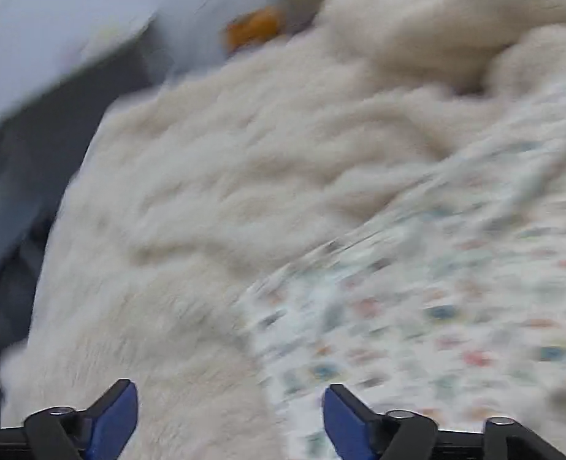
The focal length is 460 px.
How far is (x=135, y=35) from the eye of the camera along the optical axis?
1576 millimetres

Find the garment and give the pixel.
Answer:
[492, 289]

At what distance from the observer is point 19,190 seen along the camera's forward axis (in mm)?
1760

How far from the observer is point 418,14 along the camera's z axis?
0.581 metres

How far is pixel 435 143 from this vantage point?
515 millimetres

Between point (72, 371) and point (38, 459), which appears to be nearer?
point (38, 459)

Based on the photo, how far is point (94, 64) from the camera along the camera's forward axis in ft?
5.149

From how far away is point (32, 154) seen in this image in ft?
5.573

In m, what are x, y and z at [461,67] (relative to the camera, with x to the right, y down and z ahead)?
(0.238, -0.220, 0.555)

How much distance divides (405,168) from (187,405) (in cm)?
35.1

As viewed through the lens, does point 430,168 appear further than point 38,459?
Yes

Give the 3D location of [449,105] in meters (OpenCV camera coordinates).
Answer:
(0.218, -0.166, 0.561)

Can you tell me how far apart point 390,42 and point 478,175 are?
29.0cm

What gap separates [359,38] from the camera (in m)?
0.713

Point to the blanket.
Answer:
[197,192]

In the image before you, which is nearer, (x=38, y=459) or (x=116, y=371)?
(x=38, y=459)

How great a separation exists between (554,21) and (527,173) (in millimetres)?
210

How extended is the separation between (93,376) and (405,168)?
449 millimetres

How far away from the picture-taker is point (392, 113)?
591 millimetres
